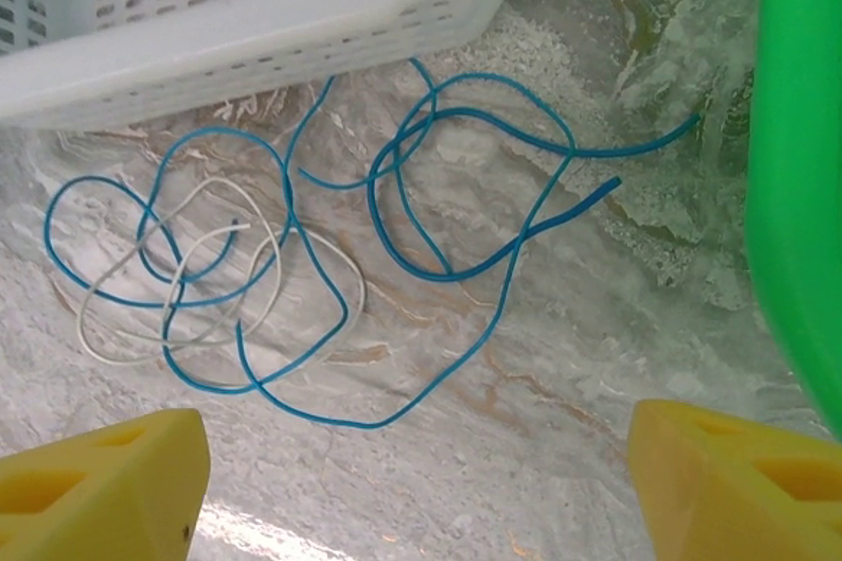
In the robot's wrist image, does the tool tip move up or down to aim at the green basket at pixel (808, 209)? up
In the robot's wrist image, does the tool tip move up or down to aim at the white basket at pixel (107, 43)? up
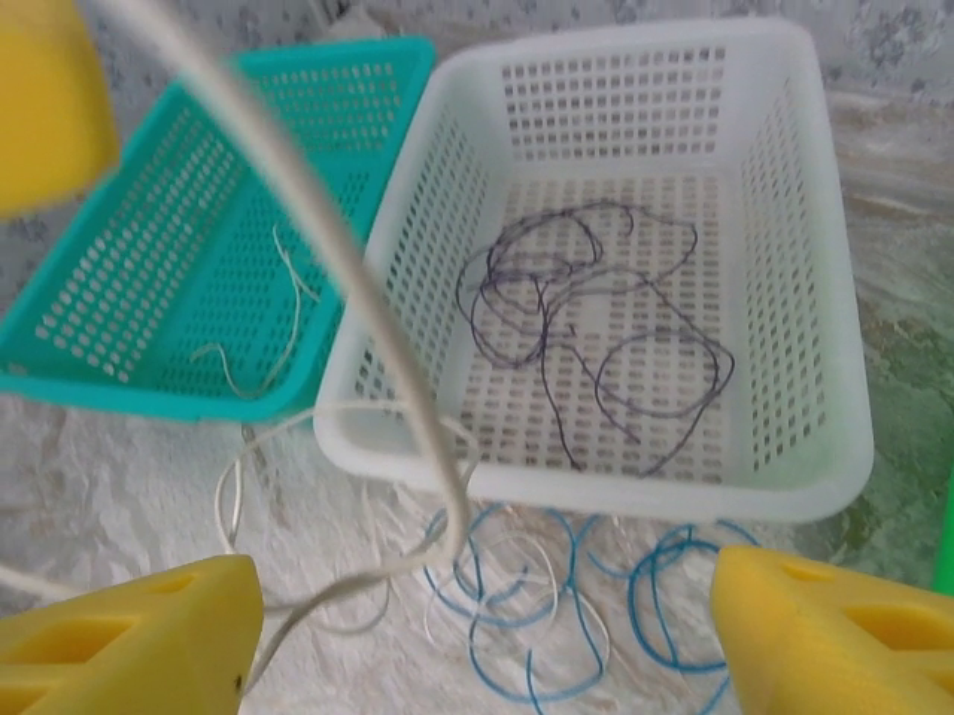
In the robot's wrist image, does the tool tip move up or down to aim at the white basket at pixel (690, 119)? up
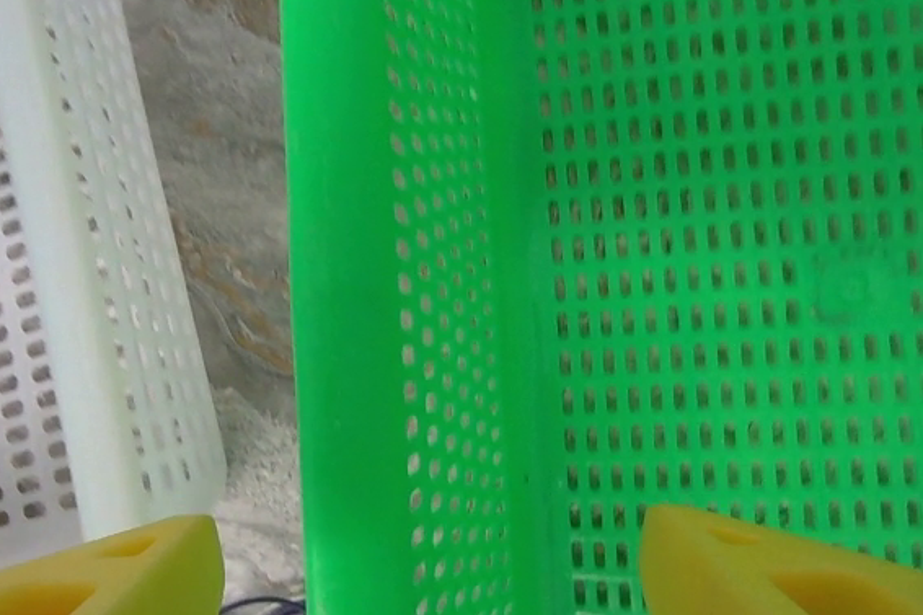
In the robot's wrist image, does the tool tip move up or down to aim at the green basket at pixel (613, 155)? up
